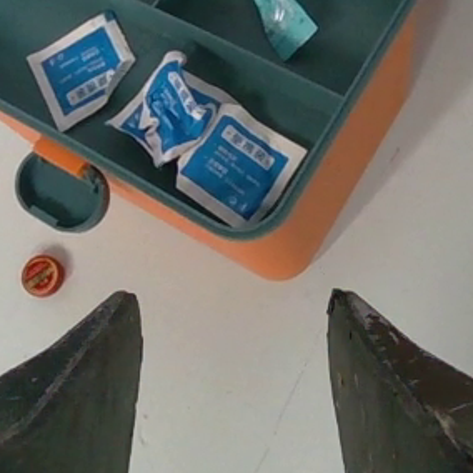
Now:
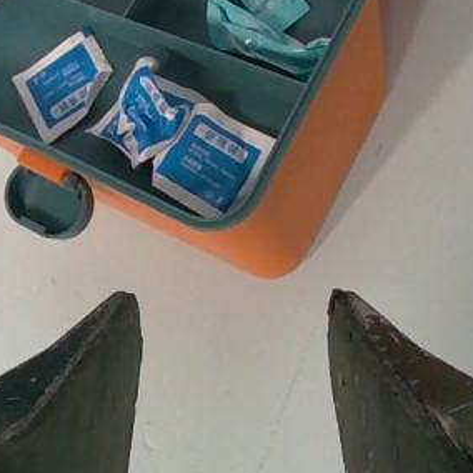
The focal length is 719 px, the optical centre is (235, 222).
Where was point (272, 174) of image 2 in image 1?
[303, 186]
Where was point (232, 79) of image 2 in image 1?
[259, 80]
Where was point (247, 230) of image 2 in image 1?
[271, 240]
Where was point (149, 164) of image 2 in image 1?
[173, 164]
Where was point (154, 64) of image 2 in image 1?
[182, 59]
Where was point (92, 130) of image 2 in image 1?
[112, 122]
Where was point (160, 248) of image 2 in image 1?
[163, 240]
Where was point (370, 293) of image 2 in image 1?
[372, 297]
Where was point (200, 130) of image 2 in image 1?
[227, 133]
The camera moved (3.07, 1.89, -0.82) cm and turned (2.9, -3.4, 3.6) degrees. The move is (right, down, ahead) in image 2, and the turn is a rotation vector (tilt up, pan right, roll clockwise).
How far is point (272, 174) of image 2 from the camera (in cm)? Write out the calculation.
Match in image 1: (303, 186)
Lens distortion: small
Without the rotation = (303, 186) rotated by (-2.9, 3.4, -3.6) degrees = (345, 217)
Disparity in x = 345 - 272 = 73 px
Pixels from centre = 345 - 235 = 110 px
Depth = (focal length * move right - pixels from centre * move ahead) / disparity = (719 * 3.07 - 110 * (-0.82)) / 73 = (2207.33 - (-90.2)) / 73 = 2297.53 / 73 = 31.5 cm
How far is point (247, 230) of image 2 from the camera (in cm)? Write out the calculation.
Match in image 1: (271, 240)
Lens distortion: small
Without the rotation = (271, 240) rotated by (-2.9, 3.4, -3.6) degrees = (316, 273)
Disparity in x = 316 - 247 = 69 px
Pixels from centre = 316 - 235 = 81 px
Depth = (focal length * move right - pixels from centre * move ahead) / disparity = (719 * 3.07 - 81 * (-0.82)) / 69 = (2207.33 - (-66.42)) / 69 = 2273.75 / 69 = 33.0 cm
